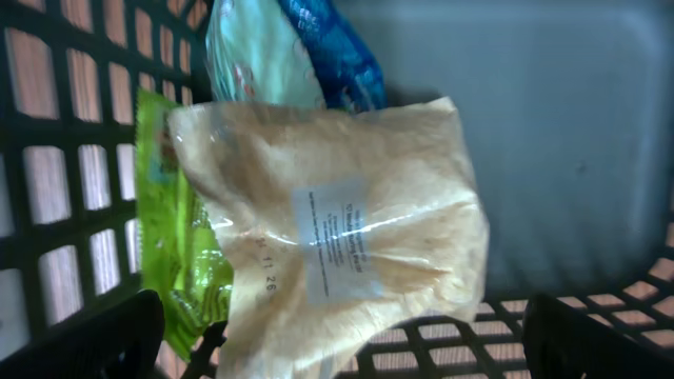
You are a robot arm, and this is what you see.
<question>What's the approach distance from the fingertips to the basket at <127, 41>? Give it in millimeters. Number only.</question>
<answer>105</answer>
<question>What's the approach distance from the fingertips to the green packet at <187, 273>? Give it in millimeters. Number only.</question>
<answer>78</answer>
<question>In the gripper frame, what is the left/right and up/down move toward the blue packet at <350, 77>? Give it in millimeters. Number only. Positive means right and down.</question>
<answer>[8, -41]</answer>
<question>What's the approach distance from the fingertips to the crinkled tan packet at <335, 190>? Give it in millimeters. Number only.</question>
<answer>77</answer>
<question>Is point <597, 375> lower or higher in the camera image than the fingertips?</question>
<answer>lower</answer>
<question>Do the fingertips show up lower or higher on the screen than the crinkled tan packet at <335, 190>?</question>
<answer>lower</answer>
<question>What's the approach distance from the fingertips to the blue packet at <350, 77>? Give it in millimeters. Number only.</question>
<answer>157</answer>
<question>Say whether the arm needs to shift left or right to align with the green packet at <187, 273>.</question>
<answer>left</answer>
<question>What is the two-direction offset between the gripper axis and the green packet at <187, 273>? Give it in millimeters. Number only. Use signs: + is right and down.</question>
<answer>[-83, 52]</answer>
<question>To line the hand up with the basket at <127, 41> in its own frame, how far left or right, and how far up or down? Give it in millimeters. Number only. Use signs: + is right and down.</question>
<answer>[-100, -65]</answer>
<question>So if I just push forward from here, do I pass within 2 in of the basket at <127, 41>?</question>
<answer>nope</answer>
